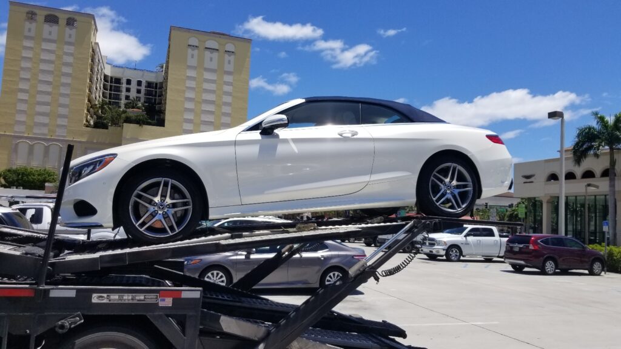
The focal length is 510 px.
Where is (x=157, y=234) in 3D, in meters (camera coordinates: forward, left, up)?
(4.43, 1.34, -0.52)

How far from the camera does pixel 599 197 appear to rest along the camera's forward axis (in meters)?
32.5

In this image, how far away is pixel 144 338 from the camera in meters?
3.90

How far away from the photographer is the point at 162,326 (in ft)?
12.8

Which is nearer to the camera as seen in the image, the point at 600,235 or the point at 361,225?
the point at 361,225

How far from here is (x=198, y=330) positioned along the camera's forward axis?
4.01m

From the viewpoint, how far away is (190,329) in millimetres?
3971

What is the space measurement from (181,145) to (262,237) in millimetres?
1138

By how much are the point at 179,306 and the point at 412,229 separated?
219cm

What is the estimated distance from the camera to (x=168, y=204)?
444 cm

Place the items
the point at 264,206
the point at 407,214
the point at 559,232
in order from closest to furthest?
the point at 264,206 < the point at 407,214 < the point at 559,232

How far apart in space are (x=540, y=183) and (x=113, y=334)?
116 ft

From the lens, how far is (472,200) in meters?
5.21

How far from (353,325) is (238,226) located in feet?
5.44

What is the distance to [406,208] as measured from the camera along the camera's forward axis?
5.50 m

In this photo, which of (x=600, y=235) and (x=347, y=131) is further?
(x=600, y=235)

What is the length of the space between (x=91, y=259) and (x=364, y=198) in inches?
96.2

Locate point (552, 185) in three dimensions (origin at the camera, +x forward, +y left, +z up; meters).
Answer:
(33.53, -16.03, -0.70)

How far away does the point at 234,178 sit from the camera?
4582 mm

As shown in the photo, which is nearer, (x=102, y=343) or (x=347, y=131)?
(x=102, y=343)

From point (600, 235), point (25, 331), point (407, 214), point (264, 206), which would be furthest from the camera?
point (600, 235)

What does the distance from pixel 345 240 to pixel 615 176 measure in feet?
103

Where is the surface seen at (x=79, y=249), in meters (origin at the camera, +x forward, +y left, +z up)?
(4.91, 2.24, -0.73)
